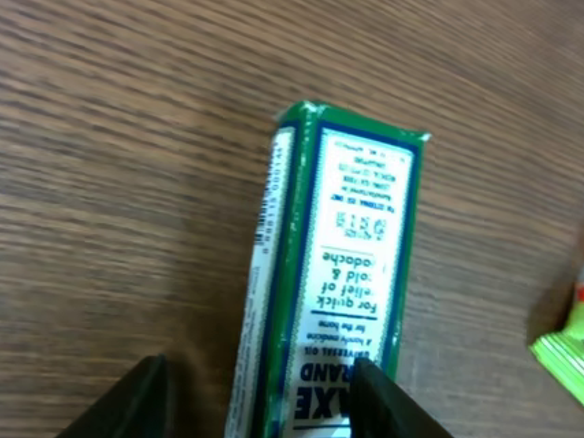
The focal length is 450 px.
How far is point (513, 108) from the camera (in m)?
0.161
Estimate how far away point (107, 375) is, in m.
0.097
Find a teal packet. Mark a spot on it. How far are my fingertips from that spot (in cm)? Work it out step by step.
Where the fingertips would meet: pixel (254, 378), depth ≈ 9.5 cm
Teal packet: pixel (324, 300), depth ≈ 8.9 cm
Ahead = object depth − fingertip depth = 8.9 − 9.5 = -0.6 cm
Right of the fingertips ≈ 1.4 cm
Down from the fingertips ≈ -1.8 cm
Distance = √(ahead² + right² + down²) = √((-0.6)² + 1.4² + (-1.8)²) = 2.4 cm
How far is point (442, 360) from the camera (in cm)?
14.0
